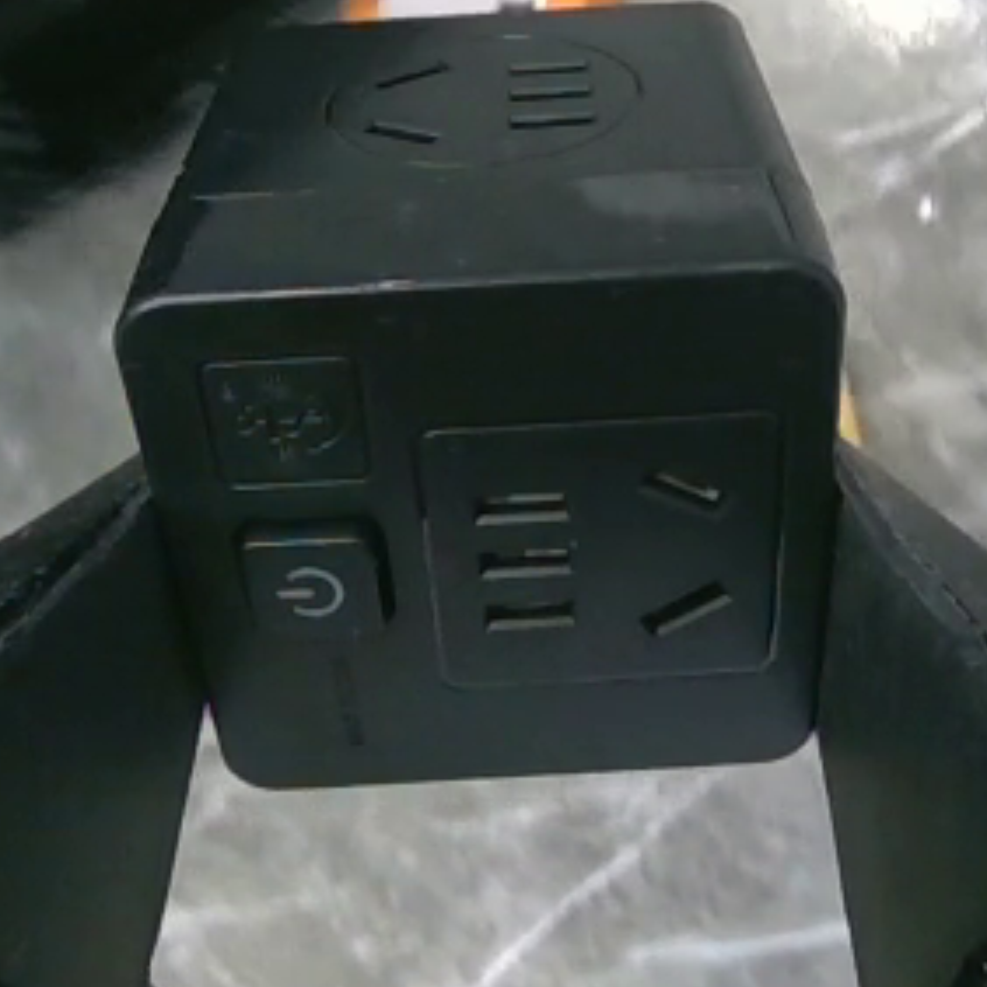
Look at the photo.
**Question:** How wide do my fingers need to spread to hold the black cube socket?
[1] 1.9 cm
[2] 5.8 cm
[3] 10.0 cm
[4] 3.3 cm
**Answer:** 2

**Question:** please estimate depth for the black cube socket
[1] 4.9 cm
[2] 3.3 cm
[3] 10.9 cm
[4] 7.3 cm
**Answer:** 3

